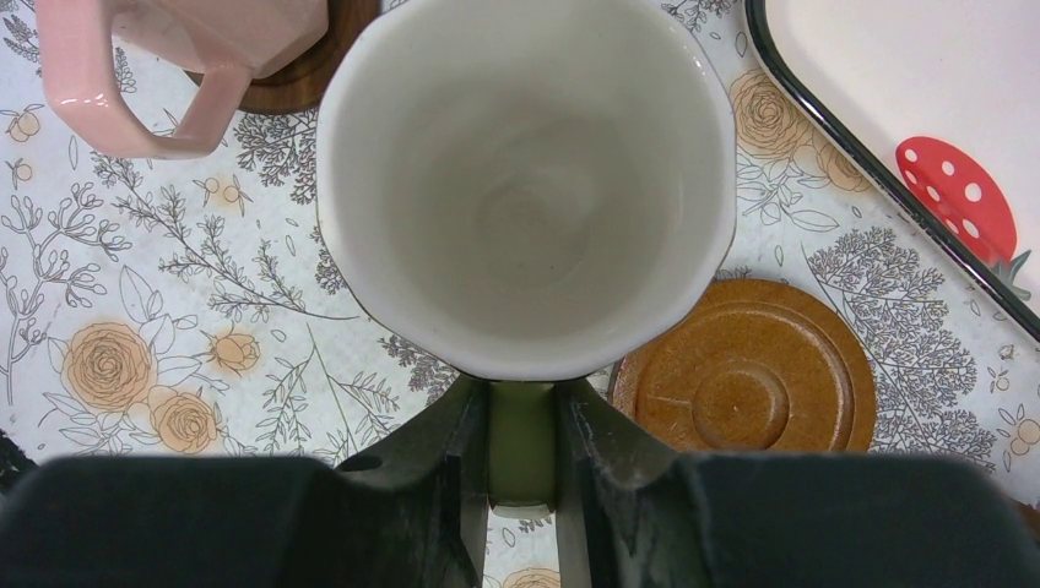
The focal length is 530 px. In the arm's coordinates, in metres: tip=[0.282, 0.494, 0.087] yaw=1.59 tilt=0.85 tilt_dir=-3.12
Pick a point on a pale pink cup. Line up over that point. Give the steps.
Pale pink cup: at (232, 39)
Where the gripper would land: (522, 365)
Error right in the picture ~ -0.089 m
Error up in the picture ~ 0.100 m
Picture right, in the arm's axes = (cos(yaw), sin(yaw)) = (cos(1.59), sin(1.59)) = (-0.019, 1.000)
Picture up, in the arm's axes = (-sin(yaw), cos(yaw)) = (-1.000, -0.019)
Move = error right * picture right + error up * picture up = -0.089 * (-0.019, 1.000) + 0.100 * (-1.000, -0.019) = (-0.098, -0.091) m
Target = tip + move = (0.282, 0.494) + (-0.098, -0.091) = (0.184, 0.403) m
Length of the move = sqrt((-0.098)**2 + (-0.091)**2) = 0.134 m
Already lined up (within 0.02 m)? 0.134 >= 0.02, so no
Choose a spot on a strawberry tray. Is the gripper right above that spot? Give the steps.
Strawberry tray: at (908, 74)
Where the gripper would land: (522, 365)
Error right in the picture ~ 0.159 m
Error up in the picture ~ 0.109 m
Picture right, in the arm's axes = (cos(yaw), sin(yaw)) = (cos(1.59), sin(1.59)) = (-0.019, 1.000)
Picture up, in the arm's axes = (-sin(yaw), cos(yaw)) = (-1.000, -0.019)
Move = error right * picture right + error up * picture up = 0.159 * (-0.019, 1.000) + 0.109 * (-1.000, -0.019) = (-0.112, 0.157) m
Target = tip + move = (0.282, 0.494) + (-0.112, 0.157) = (0.170, 0.651) m
Length of the move = sqrt((-0.112)**2 + 0.157**2) = 0.193 m
Lined up (within 0.02 m)? 0.193 >= 0.02, so no
